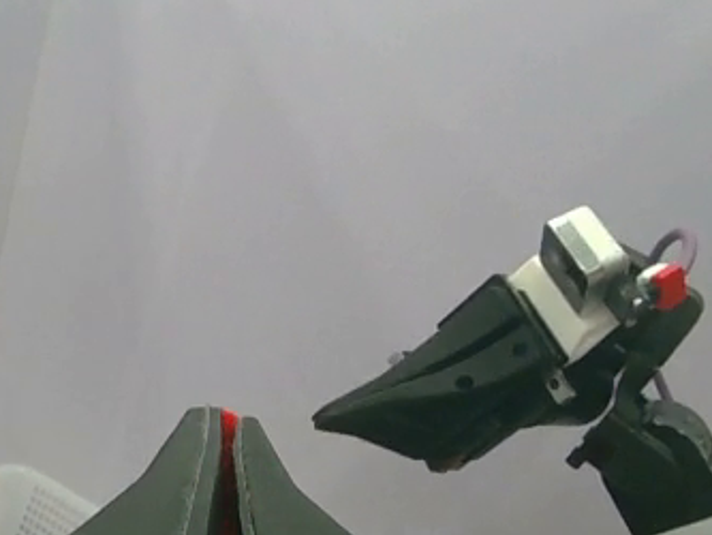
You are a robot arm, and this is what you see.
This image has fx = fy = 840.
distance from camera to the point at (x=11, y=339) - 105.4 cm
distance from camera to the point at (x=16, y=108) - 99.7 cm
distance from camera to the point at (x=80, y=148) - 99.8 cm
